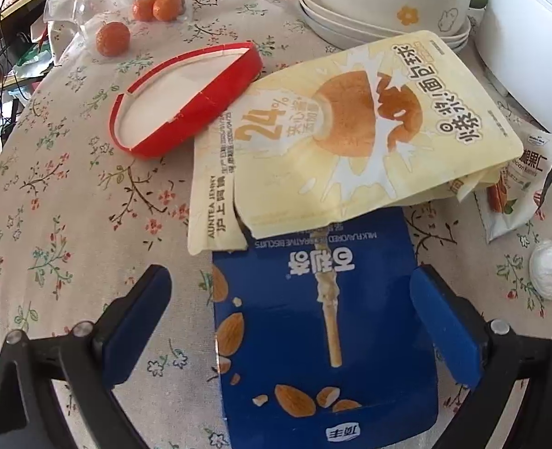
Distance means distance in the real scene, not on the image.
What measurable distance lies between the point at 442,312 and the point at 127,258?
15.3 cm

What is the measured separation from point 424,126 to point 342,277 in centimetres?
7.0

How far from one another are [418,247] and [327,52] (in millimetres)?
177

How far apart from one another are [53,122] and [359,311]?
29.0 cm

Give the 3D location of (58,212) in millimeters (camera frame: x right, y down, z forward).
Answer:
(-154, -2, 158)

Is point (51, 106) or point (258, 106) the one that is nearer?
point (258, 106)

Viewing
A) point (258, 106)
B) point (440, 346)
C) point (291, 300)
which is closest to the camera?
point (440, 346)

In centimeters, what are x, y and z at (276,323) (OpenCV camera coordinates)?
(0.0, 3.9, 10.6)

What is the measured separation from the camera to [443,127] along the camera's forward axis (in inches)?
3.74

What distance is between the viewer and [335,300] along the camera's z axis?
108 millimetres

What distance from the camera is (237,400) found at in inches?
3.73

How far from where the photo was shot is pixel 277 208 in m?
0.109

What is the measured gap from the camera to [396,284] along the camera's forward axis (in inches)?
4.29

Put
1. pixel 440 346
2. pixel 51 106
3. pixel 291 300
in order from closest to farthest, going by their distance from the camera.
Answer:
pixel 440 346, pixel 291 300, pixel 51 106

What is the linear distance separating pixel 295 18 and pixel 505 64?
8.56 inches

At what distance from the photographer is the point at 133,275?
141 millimetres

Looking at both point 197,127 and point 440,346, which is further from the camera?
point 197,127

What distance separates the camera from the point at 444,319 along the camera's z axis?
0.259ft

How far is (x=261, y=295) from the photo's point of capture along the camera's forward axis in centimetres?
11.1

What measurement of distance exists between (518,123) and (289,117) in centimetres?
21.4

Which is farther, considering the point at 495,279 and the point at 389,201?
the point at 495,279

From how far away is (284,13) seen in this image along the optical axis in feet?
0.791

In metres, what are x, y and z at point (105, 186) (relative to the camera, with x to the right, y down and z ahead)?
(-0.115, -0.022, 0.165)
